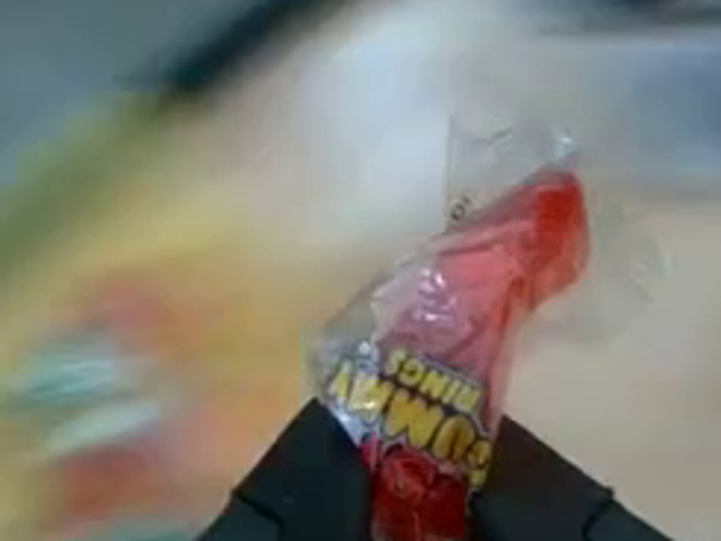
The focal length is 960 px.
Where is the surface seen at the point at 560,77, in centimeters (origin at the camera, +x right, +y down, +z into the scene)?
(6.8, -6.6, 32.9)

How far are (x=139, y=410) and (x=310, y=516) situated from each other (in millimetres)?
269

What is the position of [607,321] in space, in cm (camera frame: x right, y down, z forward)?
(7.0, 1.5, 27.8)

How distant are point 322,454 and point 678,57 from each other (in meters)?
0.262

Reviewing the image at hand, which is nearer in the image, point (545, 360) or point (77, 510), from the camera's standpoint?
point (545, 360)

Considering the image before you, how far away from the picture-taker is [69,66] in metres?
1.883

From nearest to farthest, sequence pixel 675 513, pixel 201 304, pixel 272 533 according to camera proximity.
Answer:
pixel 272 533
pixel 675 513
pixel 201 304

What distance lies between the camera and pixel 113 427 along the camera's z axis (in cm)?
33.0

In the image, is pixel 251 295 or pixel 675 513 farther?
pixel 251 295

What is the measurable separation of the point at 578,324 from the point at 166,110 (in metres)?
0.213

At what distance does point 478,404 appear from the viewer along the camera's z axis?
0.086 metres

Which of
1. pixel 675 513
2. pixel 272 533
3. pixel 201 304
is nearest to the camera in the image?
pixel 272 533

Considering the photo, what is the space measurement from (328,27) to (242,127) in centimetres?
5.5

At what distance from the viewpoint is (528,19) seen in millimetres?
349

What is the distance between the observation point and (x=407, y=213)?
327mm

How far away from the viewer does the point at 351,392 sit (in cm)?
8.8

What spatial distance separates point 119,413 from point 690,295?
192 millimetres

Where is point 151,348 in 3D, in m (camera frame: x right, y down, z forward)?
(-0.075, 0.028, 0.340)

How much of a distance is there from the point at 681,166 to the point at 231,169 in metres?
0.170

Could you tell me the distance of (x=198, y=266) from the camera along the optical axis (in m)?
0.354

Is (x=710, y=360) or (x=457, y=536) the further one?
(x=710, y=360)

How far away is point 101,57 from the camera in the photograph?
1.842 m

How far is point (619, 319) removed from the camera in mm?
277
